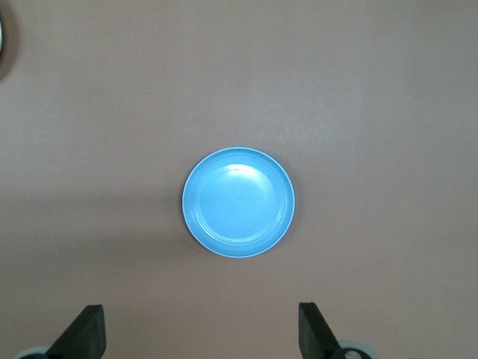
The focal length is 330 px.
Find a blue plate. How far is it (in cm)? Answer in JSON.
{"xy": [238, 195], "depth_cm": 59.5}
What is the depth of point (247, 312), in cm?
62.5
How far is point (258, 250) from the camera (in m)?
0.590
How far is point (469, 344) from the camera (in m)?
0.625
